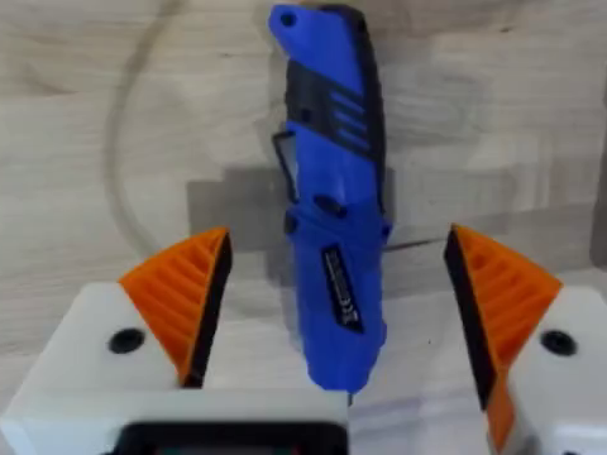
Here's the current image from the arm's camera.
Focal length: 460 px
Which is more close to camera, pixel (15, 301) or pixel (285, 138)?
pixel (285, 138)
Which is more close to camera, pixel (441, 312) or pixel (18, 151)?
pixel (18, 151)
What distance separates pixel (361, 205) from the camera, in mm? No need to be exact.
223
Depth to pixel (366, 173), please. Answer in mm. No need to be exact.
220
